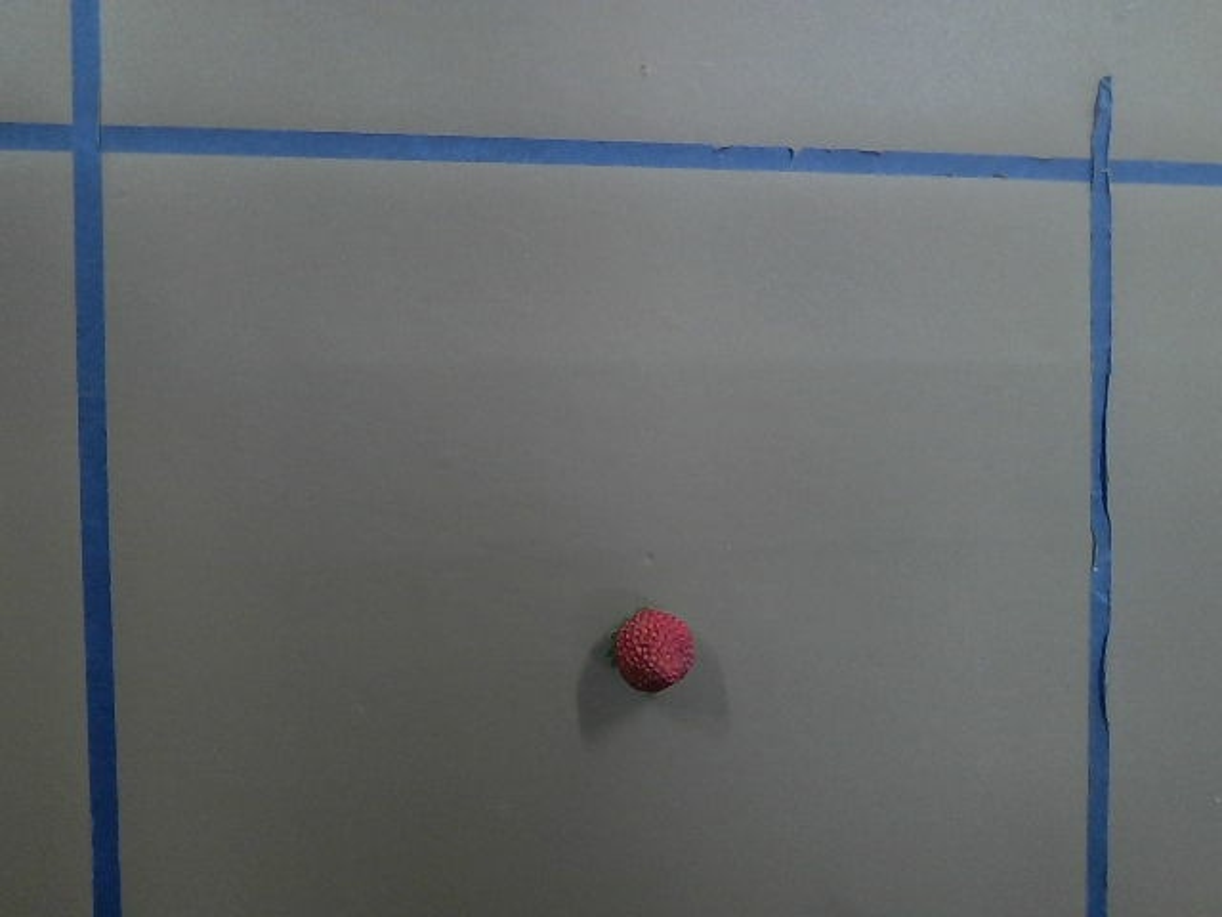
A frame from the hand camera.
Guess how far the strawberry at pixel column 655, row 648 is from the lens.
It's 32.3 centimeters away.
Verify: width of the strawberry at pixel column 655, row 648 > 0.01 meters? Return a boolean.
True
